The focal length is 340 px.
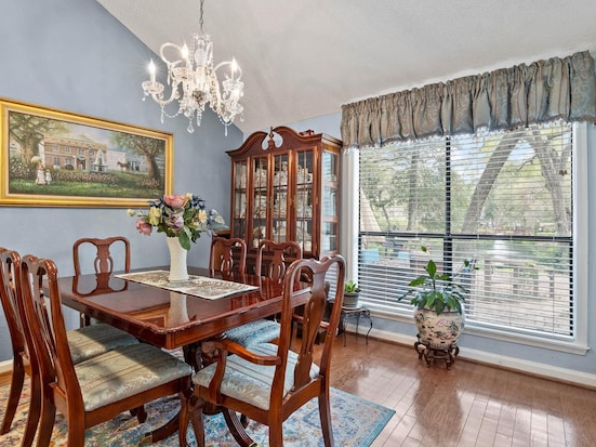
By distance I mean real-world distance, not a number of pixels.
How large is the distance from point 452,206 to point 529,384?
4.83 feet

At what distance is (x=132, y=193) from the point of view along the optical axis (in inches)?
136

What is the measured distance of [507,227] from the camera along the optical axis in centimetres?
270

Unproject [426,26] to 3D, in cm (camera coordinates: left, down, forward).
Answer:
(-95, -145, 244)

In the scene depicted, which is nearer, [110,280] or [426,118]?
[110,280]

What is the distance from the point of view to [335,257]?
1.56 m

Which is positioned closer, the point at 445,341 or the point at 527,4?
the point at 527,4

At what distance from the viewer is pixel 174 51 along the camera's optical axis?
354 cm

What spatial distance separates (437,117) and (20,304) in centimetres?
297

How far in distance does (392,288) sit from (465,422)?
4.82ft

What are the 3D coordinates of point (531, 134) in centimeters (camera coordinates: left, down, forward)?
(-182, -69, 257)

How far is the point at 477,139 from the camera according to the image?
2.81 meters

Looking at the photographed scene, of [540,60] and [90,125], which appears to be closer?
[540,60]

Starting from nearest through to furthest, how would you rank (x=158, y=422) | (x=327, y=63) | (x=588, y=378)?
(x=158, y=422) → (x=588, y=378) → (x=327, y=63)

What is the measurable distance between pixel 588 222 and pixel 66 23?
4.45 meters

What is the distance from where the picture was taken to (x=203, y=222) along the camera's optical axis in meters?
2.04

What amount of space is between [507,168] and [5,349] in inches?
167

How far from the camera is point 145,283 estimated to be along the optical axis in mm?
2125

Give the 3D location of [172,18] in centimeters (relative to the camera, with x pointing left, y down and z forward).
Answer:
(114, -187, 312)

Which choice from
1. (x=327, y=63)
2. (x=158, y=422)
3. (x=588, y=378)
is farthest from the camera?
(x=327, y=63)

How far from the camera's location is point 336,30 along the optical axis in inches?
106

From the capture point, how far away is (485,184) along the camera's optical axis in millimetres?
2796

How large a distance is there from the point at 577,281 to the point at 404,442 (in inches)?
68.4
